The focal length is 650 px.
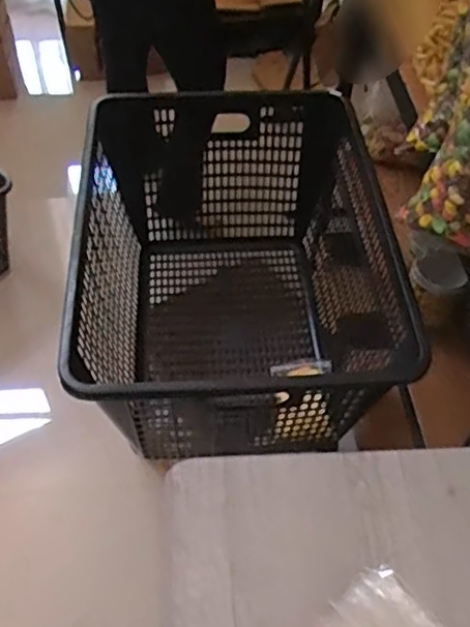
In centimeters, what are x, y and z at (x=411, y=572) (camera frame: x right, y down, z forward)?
(17.0, 24.9, 64.0)

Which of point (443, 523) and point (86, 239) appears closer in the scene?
point (443, 523)

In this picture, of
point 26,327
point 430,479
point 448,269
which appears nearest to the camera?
point 430,479

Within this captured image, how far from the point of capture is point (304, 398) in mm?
790

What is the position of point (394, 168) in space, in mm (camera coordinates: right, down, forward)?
(347, -315, 1383)

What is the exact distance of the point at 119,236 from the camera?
1104 millimetres

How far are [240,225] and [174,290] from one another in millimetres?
183

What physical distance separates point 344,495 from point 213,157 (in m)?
0.68

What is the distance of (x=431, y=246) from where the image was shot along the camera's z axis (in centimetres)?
105.4

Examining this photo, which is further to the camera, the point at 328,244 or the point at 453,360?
the point at 328,244

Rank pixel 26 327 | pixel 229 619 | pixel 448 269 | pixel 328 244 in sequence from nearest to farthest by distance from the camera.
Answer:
pixel 229 619 < pixel 448 269 < pixel 328 244 < pixel 26 327

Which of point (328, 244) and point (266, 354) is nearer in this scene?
point (266, 354)

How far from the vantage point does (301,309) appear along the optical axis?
1.17 meters

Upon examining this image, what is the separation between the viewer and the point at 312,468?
70.9 cm

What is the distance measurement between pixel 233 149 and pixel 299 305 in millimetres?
305

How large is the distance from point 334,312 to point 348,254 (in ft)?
0.49

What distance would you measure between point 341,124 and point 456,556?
0.71 m

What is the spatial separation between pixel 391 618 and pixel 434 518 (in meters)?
0.15

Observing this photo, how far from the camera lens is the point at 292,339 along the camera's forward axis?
3.783ft

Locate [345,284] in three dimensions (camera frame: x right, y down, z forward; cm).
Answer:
(26.8, -7.2, 157.1)

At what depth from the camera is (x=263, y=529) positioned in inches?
26.81

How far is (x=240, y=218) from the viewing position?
125.1cm

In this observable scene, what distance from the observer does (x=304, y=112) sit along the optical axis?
1106 mm
